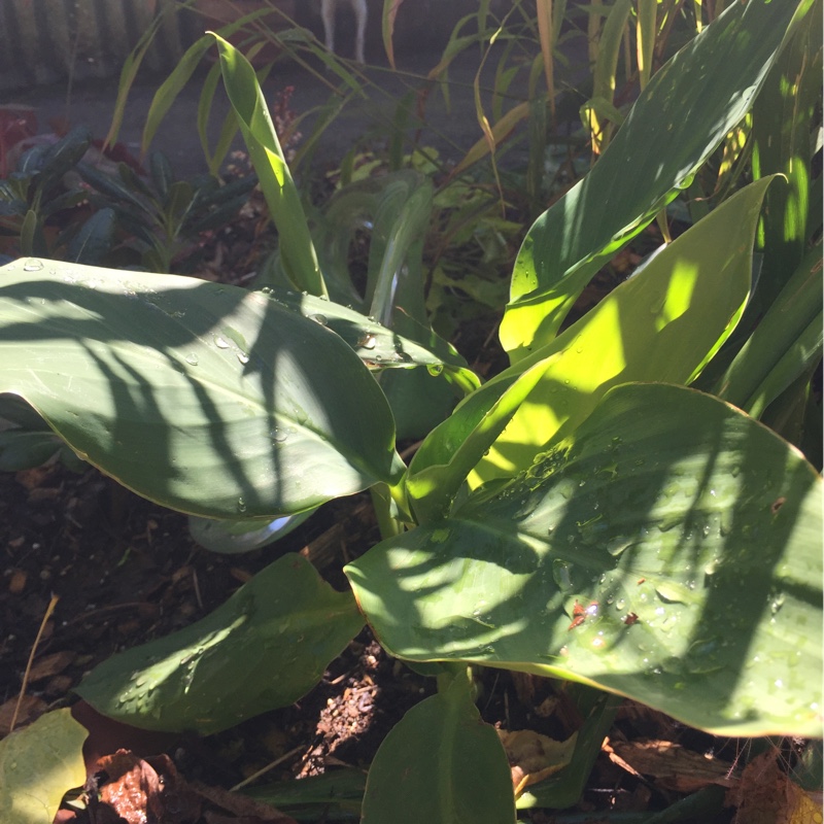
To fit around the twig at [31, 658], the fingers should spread 0.3 cm.
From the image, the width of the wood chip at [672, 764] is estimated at 2.4 cm.
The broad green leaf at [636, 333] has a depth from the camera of 49.8 cm.
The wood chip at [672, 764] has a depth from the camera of 57.5 cm.
